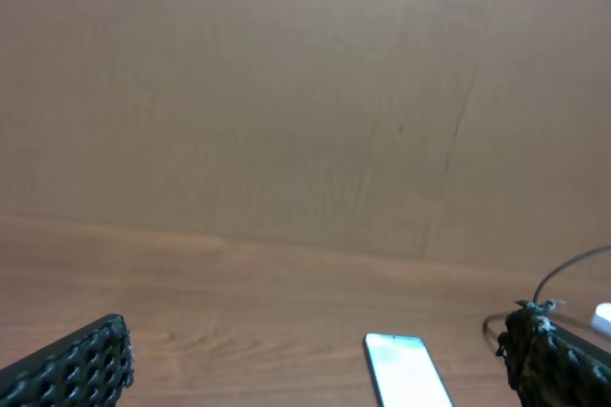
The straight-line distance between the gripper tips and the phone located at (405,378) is 35.3 centimeters.
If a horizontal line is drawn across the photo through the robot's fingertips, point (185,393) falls below it.
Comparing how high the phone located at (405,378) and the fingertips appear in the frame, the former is lower.
